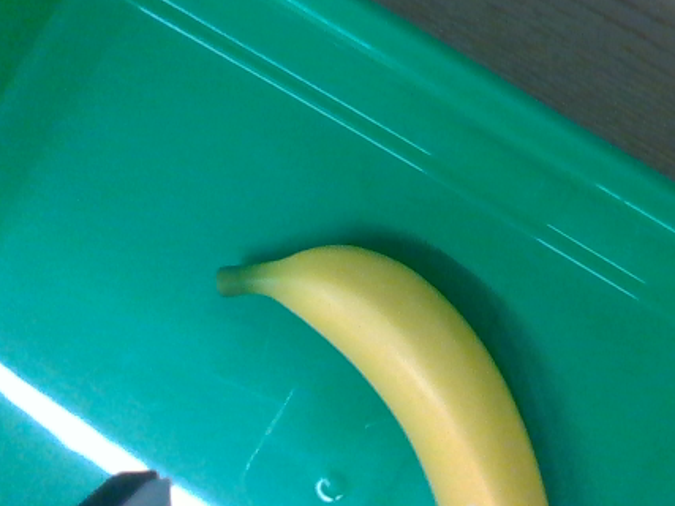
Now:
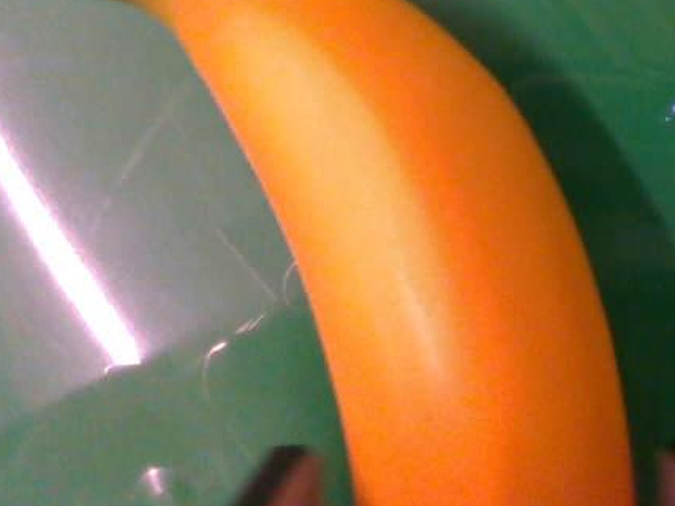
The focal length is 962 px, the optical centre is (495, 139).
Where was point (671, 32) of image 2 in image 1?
[461, 211]
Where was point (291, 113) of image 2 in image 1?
[335, 313]
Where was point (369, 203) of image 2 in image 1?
[375, 333]
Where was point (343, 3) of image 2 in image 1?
[335, 264]
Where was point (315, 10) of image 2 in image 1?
[326, 272]
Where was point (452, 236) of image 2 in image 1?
[408, 331]
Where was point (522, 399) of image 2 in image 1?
[453, 375]
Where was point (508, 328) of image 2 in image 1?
[439, 354]
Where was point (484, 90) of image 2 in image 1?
[398, 273]
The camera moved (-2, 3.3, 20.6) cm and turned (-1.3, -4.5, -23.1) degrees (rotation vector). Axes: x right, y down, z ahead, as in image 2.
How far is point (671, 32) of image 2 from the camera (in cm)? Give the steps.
In image 1: (461, 211)
Lens distortion: small
Without the rotation = (461, 211) rotated by (1.3, 4.5, 23.1) degrees = (513, 186)
Parallax in x = 513 - 671 = -158 px
Pixels from centre = 513 - 495 = 18 px
Depth = (focal length * move right - pixels from centre * move ahead) / parallax = (962 * (-2) - 18 * 20.6) / (-158) = (-1924 - 370.8) / (-158) = -2294.8 / (-158) = 14.5 cm
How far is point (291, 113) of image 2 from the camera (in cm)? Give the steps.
In image 1: (335, 313)
Lens distortion: small
Without the rotation = (335, 313) rotated by (1.3, 4.5, 23.1) degrees = (360, 229)
Parallax in y = 229 - 113 = 116 px
Pixels from centre = 229 - 139 = 90 px
Depth = (focal length * move down - pixels from centre * move ahead) / parallax = (962 * 3.3 - 90 * 20.6) / 116 = (3174.6 - 1854) / 116 = 1320.6 / 116 = 11.4 cm
